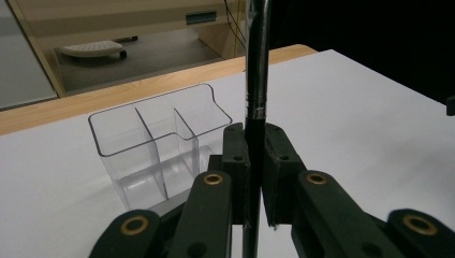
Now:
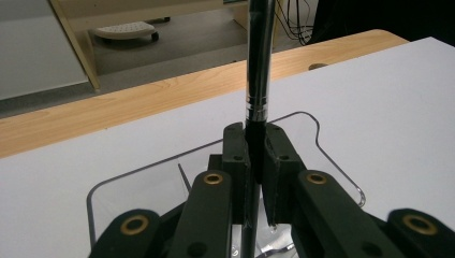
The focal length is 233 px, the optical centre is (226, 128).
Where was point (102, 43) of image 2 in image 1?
[69, 61]
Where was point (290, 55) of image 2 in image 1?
[230, 63]
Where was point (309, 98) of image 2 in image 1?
[237, 90]
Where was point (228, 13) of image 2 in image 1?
[193, 32]
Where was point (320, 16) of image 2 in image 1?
[272, 35]
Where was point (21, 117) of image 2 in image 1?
[14, 111]
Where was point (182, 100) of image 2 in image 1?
[145, 96]
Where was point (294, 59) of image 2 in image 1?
[232, 66]
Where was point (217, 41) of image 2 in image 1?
[183, 58]
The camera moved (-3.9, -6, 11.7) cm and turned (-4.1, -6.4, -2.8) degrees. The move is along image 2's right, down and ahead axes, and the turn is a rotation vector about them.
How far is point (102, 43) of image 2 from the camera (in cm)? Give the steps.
Same point in image 1: (69, 61)
Lens distortion: small
With the camera's turn undone = (69, 61) rotated by (4.1, 6.4, 2.8) degrees = (105, 41)
Disparity in x = 105 − 102 = 3 px, too small to triangulate
Depth by eye ≈ 164.6 cm
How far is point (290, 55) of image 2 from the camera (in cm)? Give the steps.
Same point in image 1: (230, 63)
Lens distortion: small
With the camera's turn undone = (230, 63) rotated by (4.1, 6.4, 2.8) degrees = (260, 45)
Disparity in x = 260 − 290 = -30 px
Pixels from centre = 260 − 226 = 34 px
Depth = (focal length × move right − pixels from centre × move ahead) ÷ disparity = (233 × (-3.9) − 34 × 11.7) ÷ (-30) = (-908.7 − 397.8) ÷ (-30) = -1306.5 ÷ (-30) = 43.5 cm
